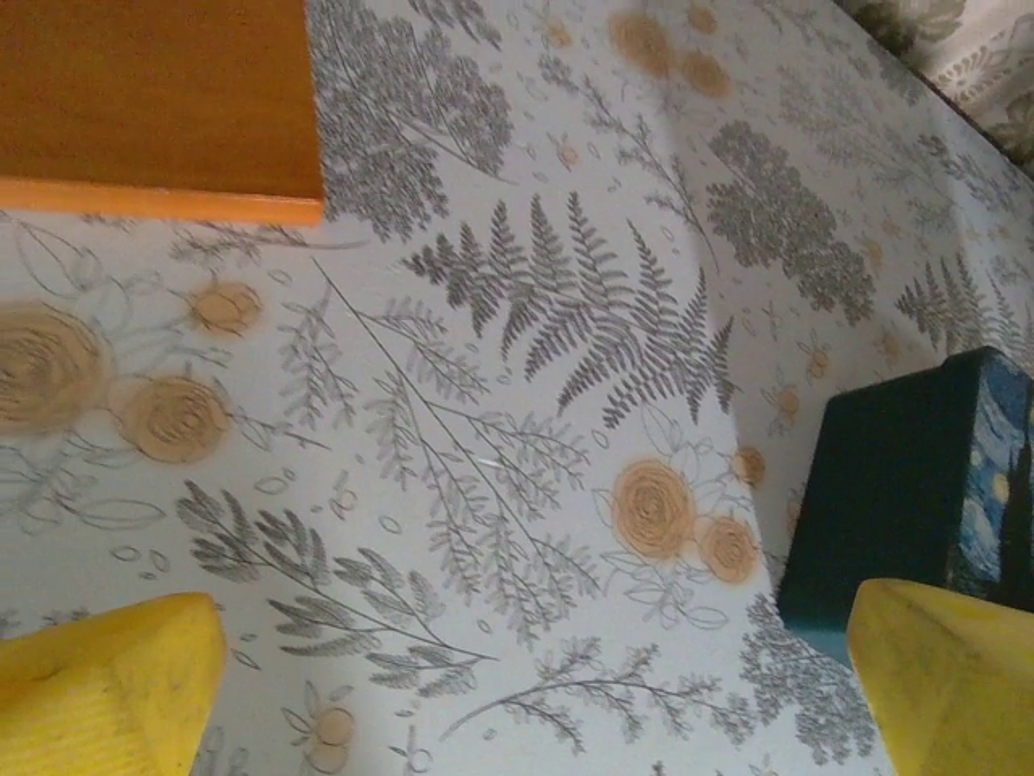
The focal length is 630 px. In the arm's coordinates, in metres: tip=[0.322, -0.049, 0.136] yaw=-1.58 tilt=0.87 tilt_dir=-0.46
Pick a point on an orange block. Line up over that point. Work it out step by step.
Orange block: at (154, 97)
Spot straight below the gripper: (356, 604)
Offset right in the image ~ -0.077 m
Offset up in the image ~ 0.152 m
Image right, in the arm's axes = (cos(yaw), sin(yaw)) = (cos(-1.58), sin(-1.58)) = (-0.009, -1.000)
Image up, in the arm's axes = (-sin(yaw), cos(yaw)) = (1.000, -0.009)
Move = offset right * image right + offset up * image up = -0.077 * (-0.009, -1.000) + 0.152 * (1.000, -0.009) = (0.153, 0.076) m
Target = tip + move = (0.322, -0.049) + (0.153, 0.076) = (0.475, 0.027) m
Length of the move = sqrt(0.153**2 + 0.076**2) = 0.171 m
Lined up before the move (within 0.02 m)? 0.171 >= 0.02, so no
